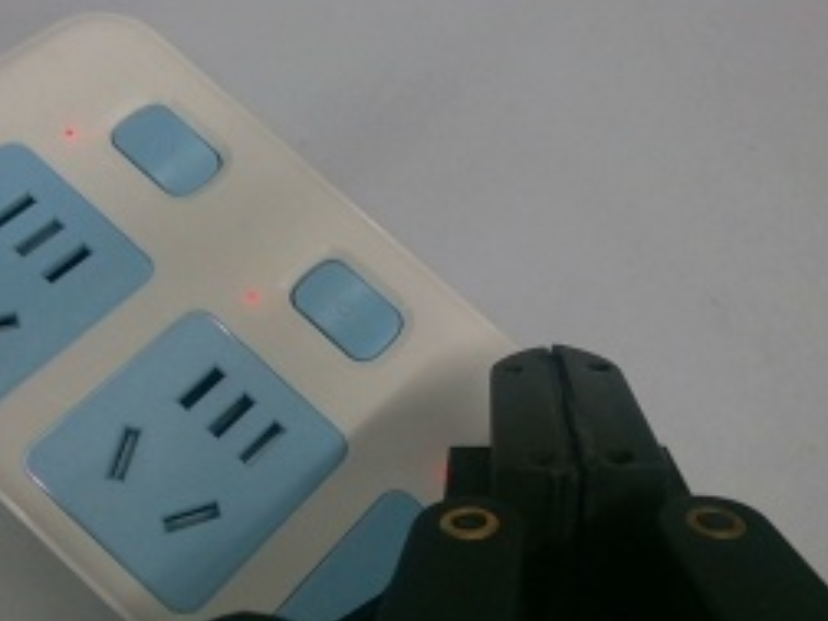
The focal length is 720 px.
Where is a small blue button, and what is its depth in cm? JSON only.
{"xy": [156, 139], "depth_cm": 12.1}
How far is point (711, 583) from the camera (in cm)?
6.3
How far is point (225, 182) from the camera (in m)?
0.121
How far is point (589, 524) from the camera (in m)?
0.079
